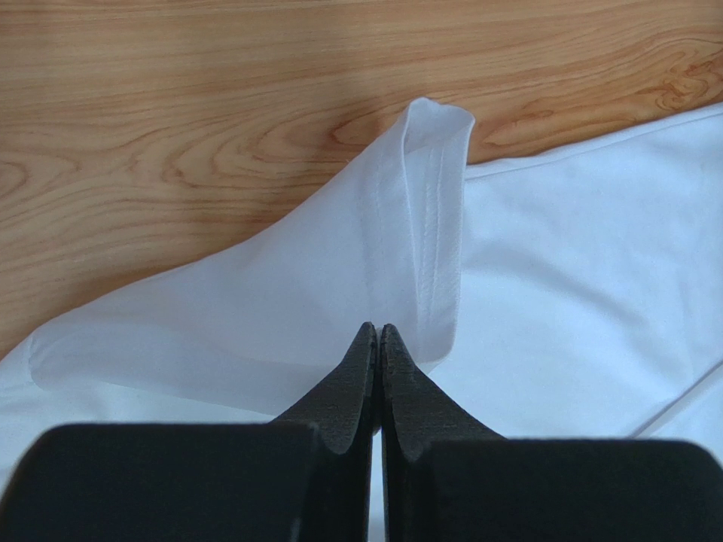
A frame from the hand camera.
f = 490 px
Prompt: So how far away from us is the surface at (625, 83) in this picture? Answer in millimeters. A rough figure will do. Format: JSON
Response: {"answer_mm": 283}

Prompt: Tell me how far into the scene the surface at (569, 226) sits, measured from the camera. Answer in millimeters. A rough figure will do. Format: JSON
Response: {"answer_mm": 285}

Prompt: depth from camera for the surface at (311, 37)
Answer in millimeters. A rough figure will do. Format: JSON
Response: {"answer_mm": 221}

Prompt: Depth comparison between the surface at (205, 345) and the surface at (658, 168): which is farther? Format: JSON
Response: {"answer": "surface at (658, 168)"}

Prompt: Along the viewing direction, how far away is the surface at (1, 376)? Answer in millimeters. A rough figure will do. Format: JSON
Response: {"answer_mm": 199}

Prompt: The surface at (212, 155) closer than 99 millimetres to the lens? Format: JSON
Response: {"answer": false}

